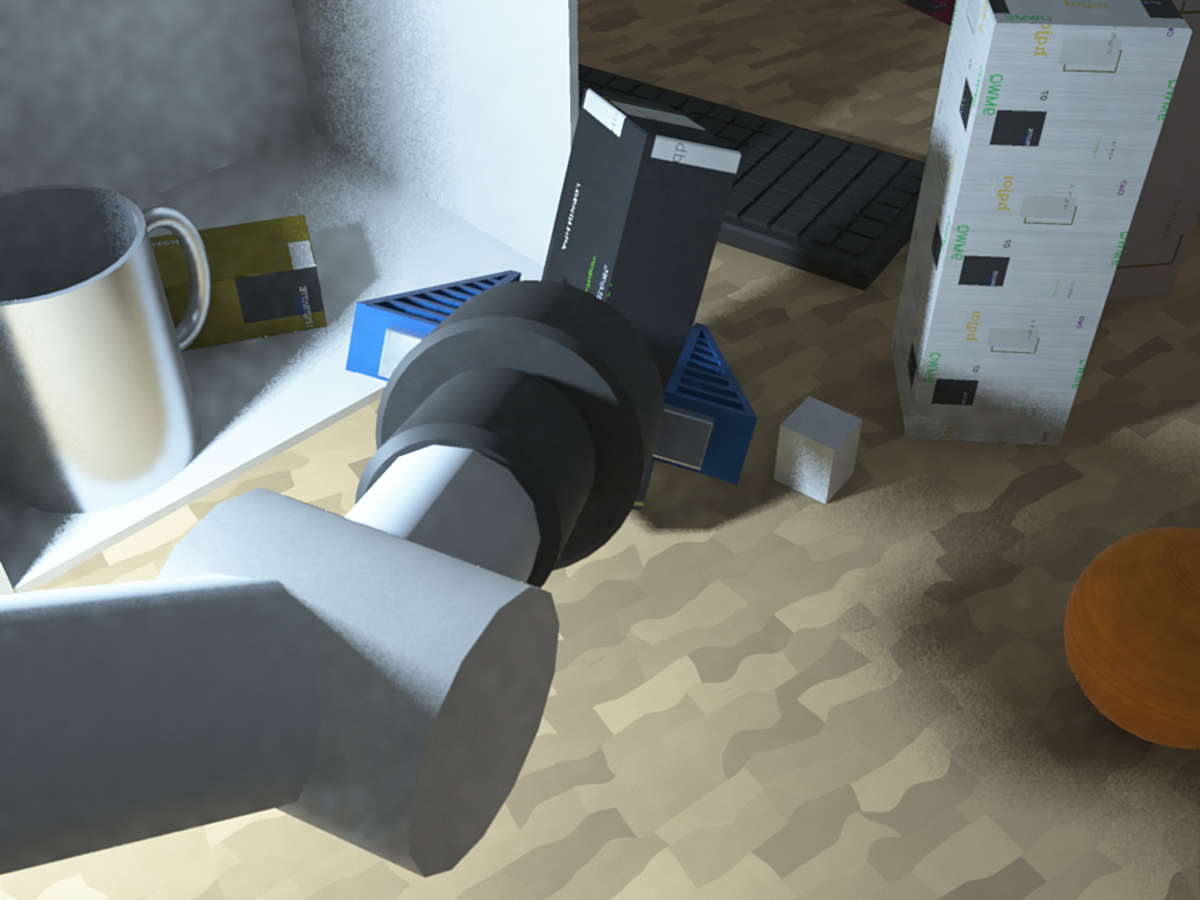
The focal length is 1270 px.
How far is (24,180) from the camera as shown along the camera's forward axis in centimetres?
69.8

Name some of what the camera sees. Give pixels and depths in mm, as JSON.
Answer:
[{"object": "mug", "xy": [93, 349], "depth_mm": 509}]

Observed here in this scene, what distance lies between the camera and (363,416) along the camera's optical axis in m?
0.614

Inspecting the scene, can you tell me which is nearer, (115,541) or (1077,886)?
(1077,886)

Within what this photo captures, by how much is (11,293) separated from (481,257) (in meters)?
0.245

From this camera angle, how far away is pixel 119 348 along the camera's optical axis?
0.518 metres

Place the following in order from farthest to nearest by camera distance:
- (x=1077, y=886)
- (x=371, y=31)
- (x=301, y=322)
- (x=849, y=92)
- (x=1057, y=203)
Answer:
(x=849, y=92) → (x=371, y=31) → (x=301, y=322) → (x=1057, y=203) → (x=1077, y=886)

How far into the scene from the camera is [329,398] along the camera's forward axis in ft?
2.020

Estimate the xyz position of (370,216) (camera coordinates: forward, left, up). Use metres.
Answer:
(0.740, 0.134, 0.136)

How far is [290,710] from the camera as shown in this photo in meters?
0.215

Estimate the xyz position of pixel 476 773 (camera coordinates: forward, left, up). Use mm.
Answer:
(238, 23, -61)

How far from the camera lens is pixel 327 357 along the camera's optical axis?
2.099ft

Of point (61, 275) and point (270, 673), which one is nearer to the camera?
point (270, 673)

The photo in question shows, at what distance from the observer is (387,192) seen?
29.93 inches

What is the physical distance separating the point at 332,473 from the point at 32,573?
5.22 inches

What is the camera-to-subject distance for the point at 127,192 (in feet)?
2.446

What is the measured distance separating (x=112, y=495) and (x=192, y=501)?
0.111ft

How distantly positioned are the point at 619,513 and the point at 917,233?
11.87 inches
